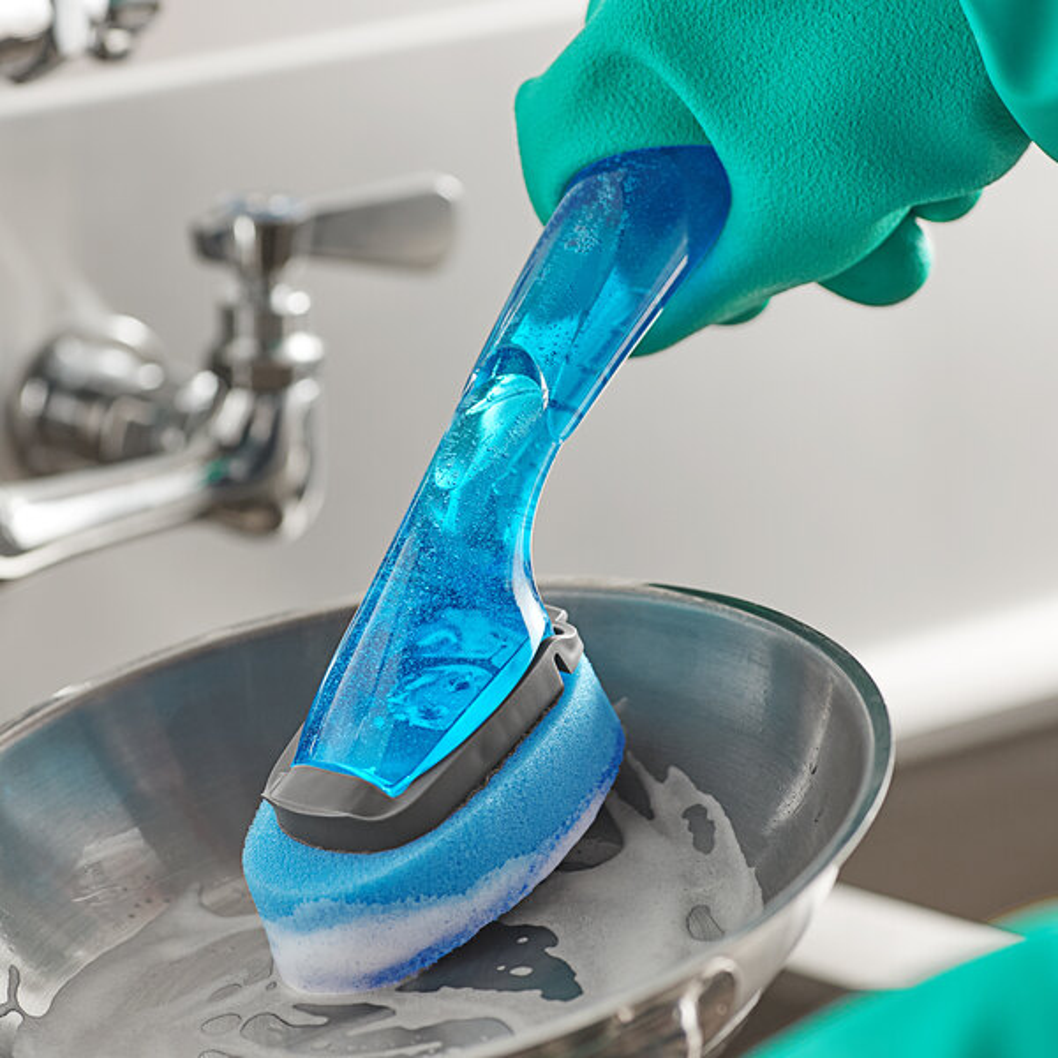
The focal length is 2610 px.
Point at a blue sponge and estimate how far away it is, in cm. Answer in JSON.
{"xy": [441, 863], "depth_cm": 51.6}
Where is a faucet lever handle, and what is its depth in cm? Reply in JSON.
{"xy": [334, 226], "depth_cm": 82.2}
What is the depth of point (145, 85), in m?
0.85
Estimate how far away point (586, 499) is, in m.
1.04
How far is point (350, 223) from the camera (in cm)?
82.6
